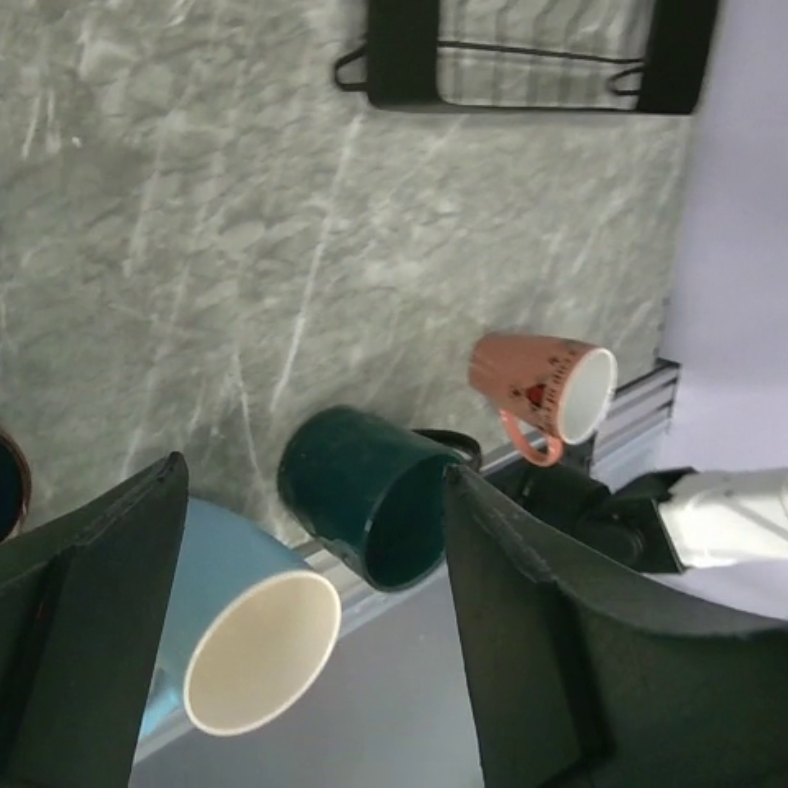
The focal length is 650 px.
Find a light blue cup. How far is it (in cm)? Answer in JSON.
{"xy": [251, 624], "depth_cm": 32.7}
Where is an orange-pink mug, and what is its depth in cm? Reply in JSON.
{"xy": [550, 384], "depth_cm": 42.1}
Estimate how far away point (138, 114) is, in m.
0.277
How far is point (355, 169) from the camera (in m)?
0.361
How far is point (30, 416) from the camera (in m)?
0.289
